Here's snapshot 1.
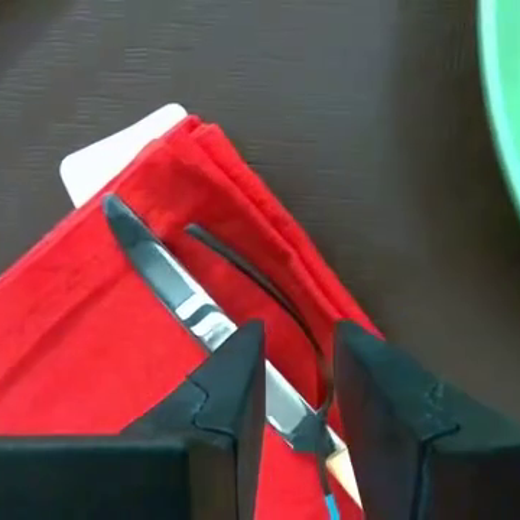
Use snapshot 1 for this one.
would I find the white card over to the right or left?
left
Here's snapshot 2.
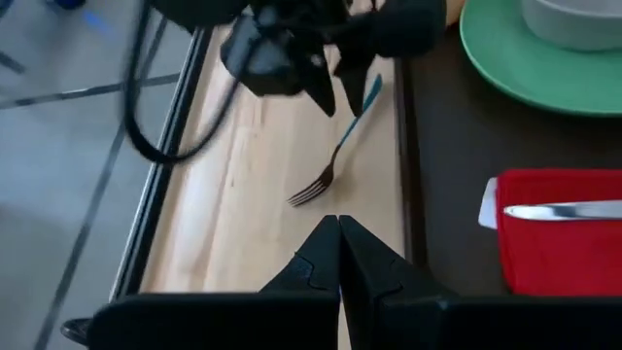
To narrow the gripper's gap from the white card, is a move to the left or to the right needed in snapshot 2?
right
